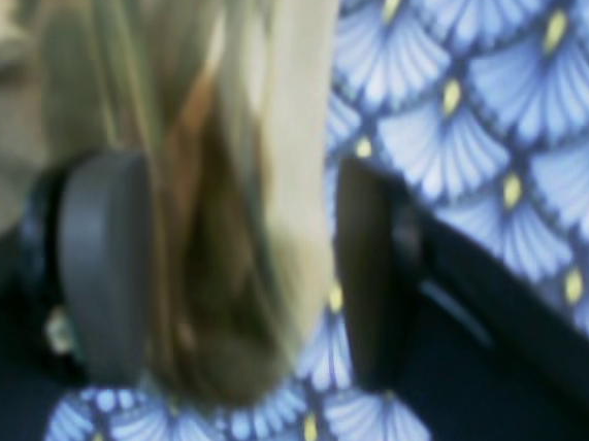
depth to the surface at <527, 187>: 6.1 in
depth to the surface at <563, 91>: 5.9 in
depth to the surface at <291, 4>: 5.4 in
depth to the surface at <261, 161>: 5.6 in
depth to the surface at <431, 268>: 3.2 in
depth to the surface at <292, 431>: 6.3 in
